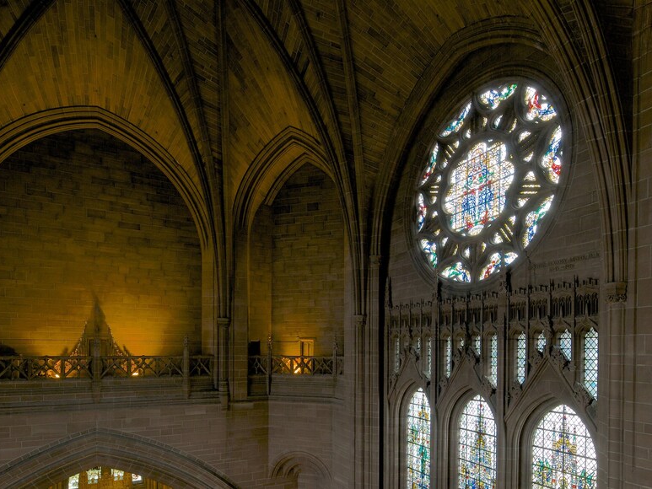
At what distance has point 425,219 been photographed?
11.8 metres

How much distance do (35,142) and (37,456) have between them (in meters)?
6.66

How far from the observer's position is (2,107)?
42.2 ft

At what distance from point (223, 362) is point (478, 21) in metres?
8.71

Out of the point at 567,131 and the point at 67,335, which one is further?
the point at 67,335

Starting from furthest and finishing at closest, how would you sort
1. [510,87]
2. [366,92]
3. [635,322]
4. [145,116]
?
[145,116]
[366,92]
[510,87]
[635,322]

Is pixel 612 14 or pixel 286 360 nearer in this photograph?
pixel 612 14

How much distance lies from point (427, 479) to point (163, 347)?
23.6 feet

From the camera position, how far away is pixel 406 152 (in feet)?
40.5

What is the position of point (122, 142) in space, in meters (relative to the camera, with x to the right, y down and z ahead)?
(-4.78, -2.41, 15.29)

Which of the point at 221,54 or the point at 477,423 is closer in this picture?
the point at 477,423

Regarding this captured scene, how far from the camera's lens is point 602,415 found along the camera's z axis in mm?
7387

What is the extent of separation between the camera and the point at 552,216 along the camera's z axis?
8891 millimetres

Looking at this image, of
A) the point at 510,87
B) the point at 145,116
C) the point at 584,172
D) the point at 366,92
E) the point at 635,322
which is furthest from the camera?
the point at 145,116

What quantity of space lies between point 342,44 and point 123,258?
7460 millimetres

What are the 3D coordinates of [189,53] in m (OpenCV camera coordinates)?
(-2.69, -3.77, 12.80)

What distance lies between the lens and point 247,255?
49.4ft

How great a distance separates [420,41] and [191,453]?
947cm

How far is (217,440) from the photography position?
14.0 m

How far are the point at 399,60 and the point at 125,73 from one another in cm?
573

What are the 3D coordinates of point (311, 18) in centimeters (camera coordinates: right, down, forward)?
(-25, -394, 1129)

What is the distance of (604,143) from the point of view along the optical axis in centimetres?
733

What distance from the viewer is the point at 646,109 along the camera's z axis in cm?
698
